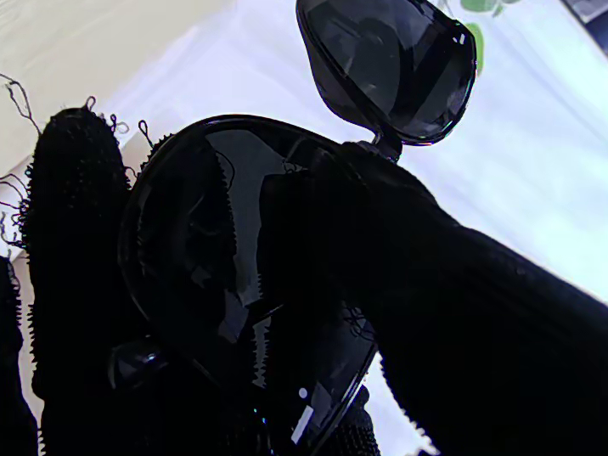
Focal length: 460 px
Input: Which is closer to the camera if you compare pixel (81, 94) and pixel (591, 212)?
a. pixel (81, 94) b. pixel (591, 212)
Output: a
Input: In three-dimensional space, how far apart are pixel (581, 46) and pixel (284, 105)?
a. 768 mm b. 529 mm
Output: a
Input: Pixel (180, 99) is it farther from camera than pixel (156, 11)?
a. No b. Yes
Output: b
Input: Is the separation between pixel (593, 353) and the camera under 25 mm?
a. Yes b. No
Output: b
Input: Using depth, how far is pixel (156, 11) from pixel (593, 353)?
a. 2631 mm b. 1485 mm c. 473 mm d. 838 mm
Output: c
